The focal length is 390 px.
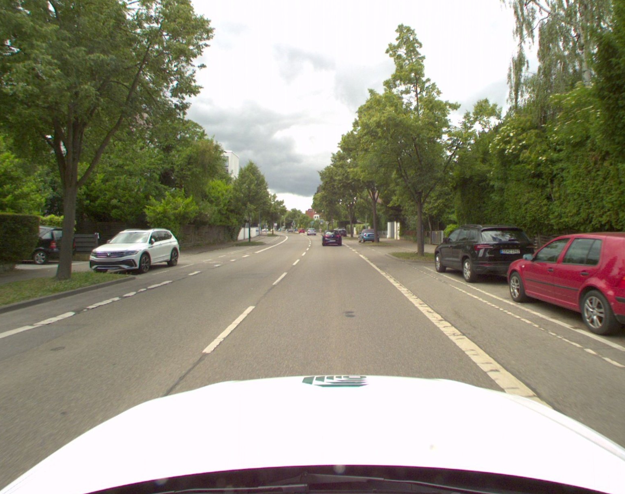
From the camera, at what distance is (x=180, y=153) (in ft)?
97.4

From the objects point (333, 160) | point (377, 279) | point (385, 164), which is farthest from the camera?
point (333, 160)

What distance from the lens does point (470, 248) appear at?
10732mm

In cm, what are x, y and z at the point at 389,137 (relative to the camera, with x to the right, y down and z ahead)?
(313, -430, 1532)

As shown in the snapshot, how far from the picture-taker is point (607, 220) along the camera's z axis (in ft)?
34.0

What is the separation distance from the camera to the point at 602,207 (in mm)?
10509

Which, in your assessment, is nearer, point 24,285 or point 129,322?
point 129,322

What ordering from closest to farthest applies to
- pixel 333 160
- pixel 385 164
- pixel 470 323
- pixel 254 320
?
pixel 470 323 < pixel 254 320 < pixel 385 164 < pixel 333 160

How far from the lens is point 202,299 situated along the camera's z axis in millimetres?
9050

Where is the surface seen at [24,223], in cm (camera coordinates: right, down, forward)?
(-986, -83, 1398)

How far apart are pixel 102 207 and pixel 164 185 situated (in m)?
6.61

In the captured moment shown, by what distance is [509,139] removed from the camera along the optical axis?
14.7 meters

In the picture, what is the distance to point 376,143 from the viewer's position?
61.3ft

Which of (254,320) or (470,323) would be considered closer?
(470,323)

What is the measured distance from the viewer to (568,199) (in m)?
12.2

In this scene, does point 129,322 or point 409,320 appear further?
point 129,322

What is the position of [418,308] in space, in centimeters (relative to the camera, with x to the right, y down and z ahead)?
(204, 114, 740)

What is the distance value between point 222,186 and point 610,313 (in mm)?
37966

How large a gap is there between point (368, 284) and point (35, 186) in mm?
21018

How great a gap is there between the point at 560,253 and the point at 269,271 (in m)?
9.91

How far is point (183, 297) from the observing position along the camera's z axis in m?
9.27

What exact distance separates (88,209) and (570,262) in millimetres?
26979

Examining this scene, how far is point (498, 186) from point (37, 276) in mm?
17971
